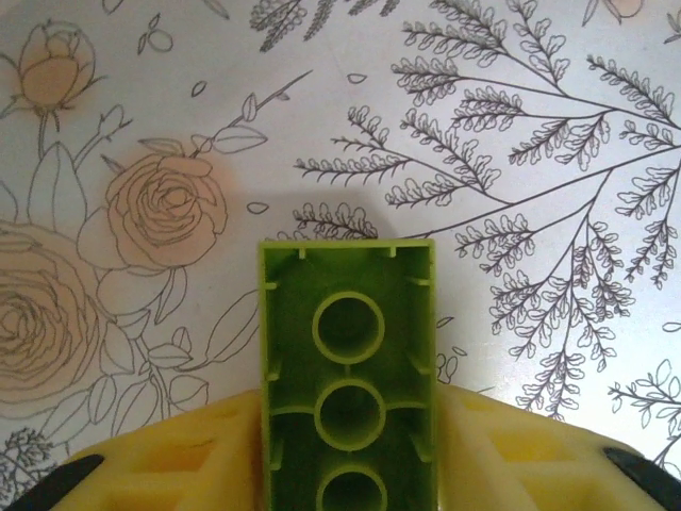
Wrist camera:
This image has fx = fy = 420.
### Depth of the lime green brick near (346, 351) from the viewer, in millimetres?
82 mm

### Can you estimate how far the surface at (83, 20) is from the lime green brick near (346, 351), in millimetres?
93 mm

### Depth estimate for the surface at (83, 20), please. I need it in millimetres.
91 mm

### Please report the distance between the lens and the surface at (557, 118). I need it in millimetres.
99 mm

### What's the camera's distance to the surface at (296, 212), in millimetres?
95 mm

### How far does the camera sit from the surface at (194, 323), in millimetres?
94 mm

